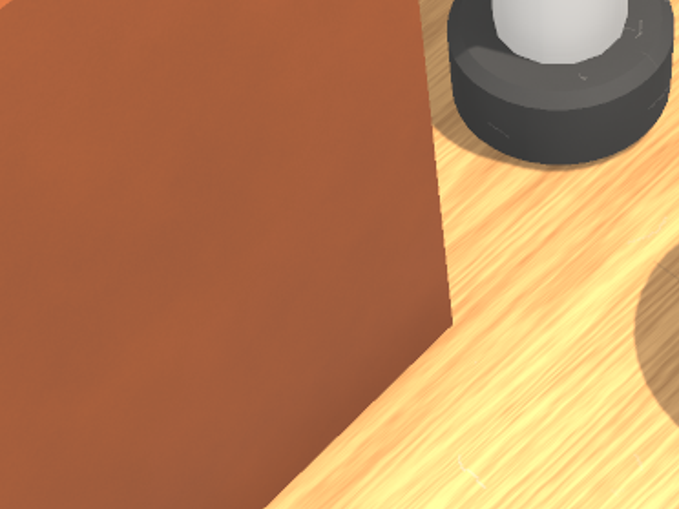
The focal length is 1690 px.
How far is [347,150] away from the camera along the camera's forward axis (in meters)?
0.410

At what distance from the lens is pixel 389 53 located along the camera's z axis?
0.401 metres

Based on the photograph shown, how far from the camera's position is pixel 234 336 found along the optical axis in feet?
1.370

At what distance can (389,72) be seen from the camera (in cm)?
40.5

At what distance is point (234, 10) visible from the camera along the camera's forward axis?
1.138 ft

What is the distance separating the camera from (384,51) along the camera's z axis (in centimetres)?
39.9

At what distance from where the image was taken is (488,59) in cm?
52.4
